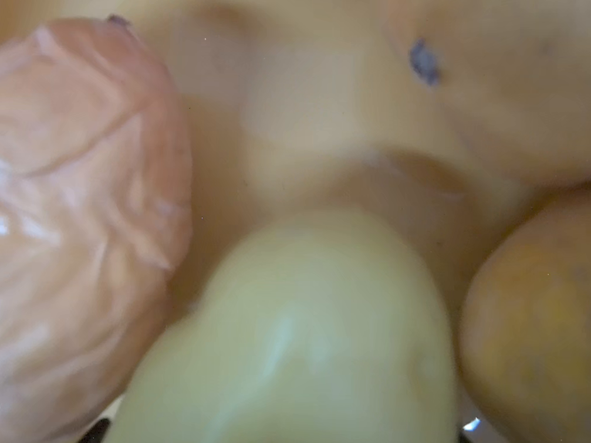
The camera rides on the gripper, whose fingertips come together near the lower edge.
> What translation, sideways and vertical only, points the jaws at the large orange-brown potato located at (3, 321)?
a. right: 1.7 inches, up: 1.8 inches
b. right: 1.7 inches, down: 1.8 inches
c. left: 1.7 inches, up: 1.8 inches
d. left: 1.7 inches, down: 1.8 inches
c
